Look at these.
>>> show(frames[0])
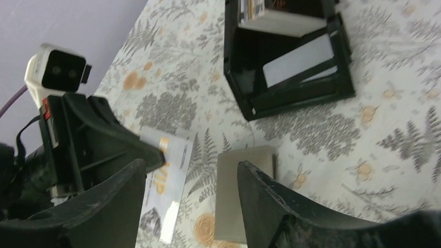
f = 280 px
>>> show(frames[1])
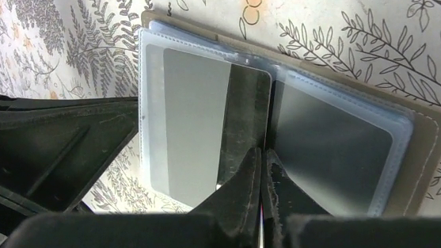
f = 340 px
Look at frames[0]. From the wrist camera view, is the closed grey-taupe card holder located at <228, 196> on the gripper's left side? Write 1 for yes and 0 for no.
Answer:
0
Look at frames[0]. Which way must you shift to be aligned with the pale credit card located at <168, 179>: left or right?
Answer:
left
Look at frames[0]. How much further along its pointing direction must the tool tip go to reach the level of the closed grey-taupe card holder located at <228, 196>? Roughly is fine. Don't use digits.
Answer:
seven centimetres
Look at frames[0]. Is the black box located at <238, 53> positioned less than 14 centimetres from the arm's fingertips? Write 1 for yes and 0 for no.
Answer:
0
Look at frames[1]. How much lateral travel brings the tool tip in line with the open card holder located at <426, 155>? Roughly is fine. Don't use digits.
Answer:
right by five centimetres
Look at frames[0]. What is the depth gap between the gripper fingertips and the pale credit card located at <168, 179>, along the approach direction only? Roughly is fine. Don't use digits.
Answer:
three centimetres
